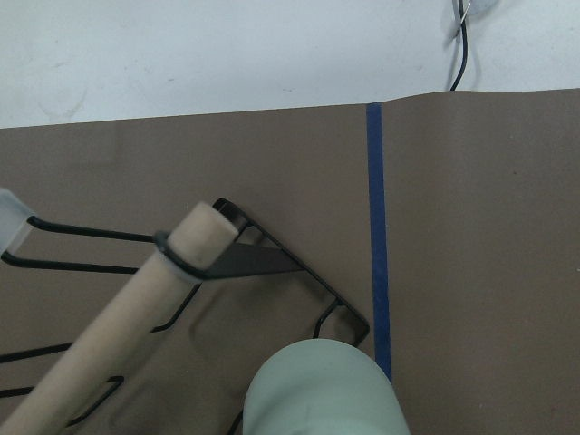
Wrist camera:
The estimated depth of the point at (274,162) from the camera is 29.8 cm.
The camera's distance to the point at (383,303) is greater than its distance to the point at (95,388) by 15.9 cm.
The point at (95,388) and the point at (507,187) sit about 25.7 cm from each other.
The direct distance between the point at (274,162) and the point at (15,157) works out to 20.9 cm.
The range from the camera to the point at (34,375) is 30.9 cm.
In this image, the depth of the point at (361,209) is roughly 28.5 cm.
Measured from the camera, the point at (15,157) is 33.3 cm away.
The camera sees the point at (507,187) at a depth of 27.1 cm.
